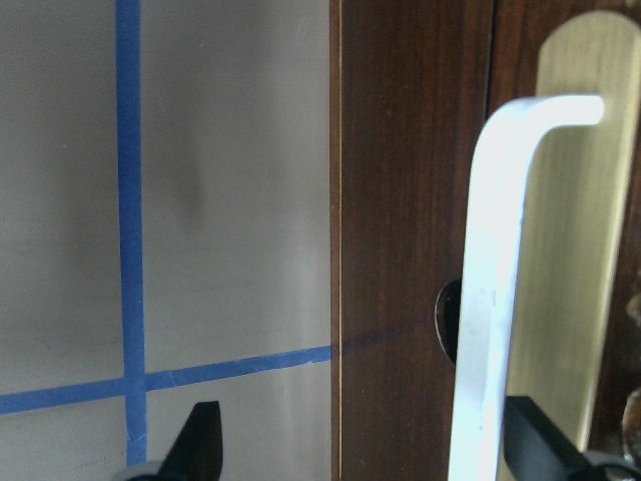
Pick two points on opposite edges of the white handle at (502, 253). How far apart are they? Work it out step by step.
True size ≈ 9.4 cm
Edge pixels: (451, 426), (549, 97)
Apparent size = √((549 − 451)² + (426 − 97)²) = 343 px
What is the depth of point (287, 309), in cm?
26.9
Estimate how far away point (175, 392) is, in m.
0.25
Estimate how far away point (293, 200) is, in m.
0.26
